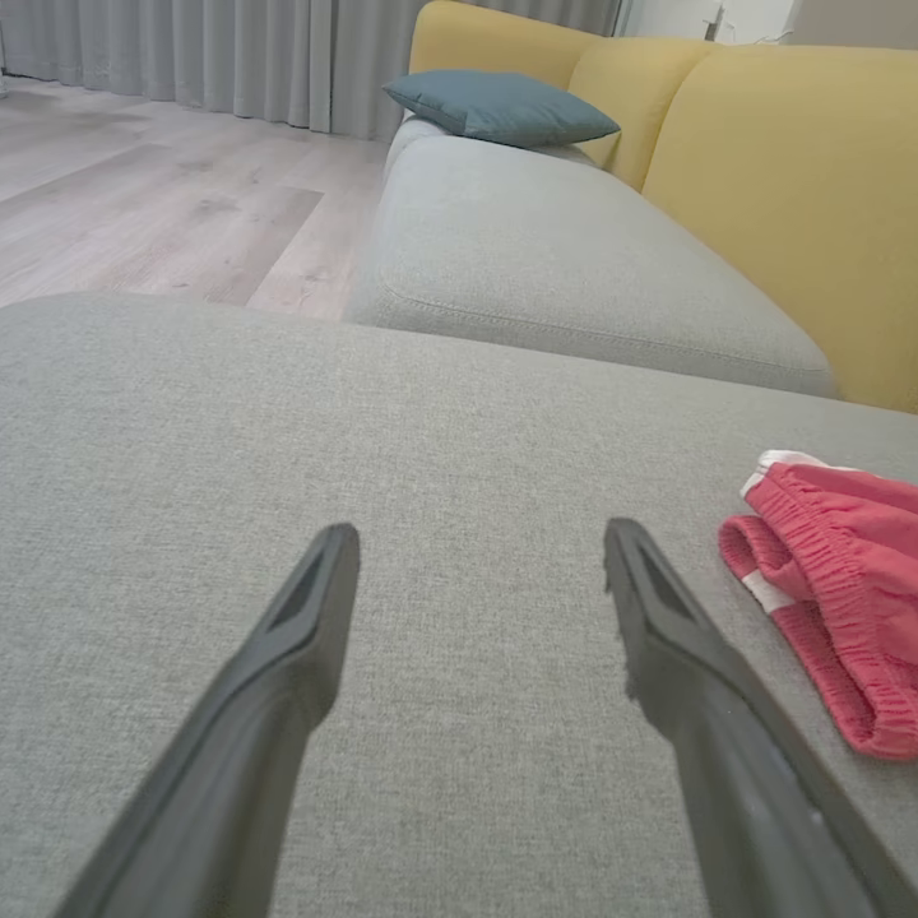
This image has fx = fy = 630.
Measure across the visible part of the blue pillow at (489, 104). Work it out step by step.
True size ~ 64.6 cm
Endpoints: (387, 86), (619, 128)
Size in the image = sqrt((619 - 387)**2 + (128 - 86)**2) = 236 px
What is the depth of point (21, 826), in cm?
15.7
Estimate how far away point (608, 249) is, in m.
0.771
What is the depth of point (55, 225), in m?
1.483
